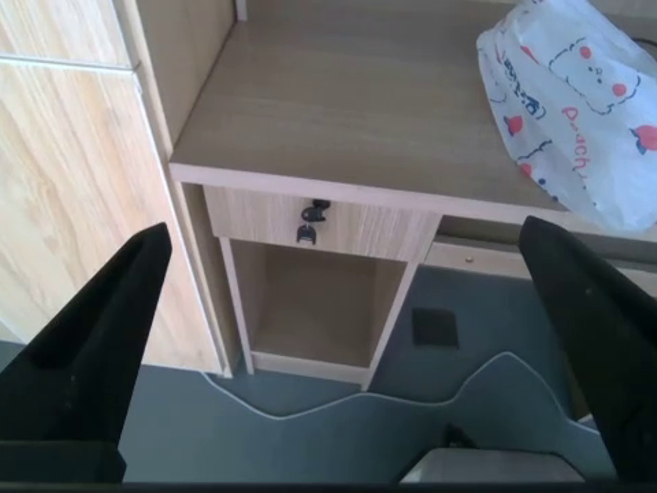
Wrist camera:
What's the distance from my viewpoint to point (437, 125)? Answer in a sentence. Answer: Point (437, 125) lies at roughly 23.9 inches from the camera.
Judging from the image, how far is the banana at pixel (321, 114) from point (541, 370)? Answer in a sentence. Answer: I don't see any banana in this image.
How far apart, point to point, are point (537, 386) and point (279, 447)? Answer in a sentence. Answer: Point (537, 386) and point (279, 447) sit about 27.1 inches from each other.
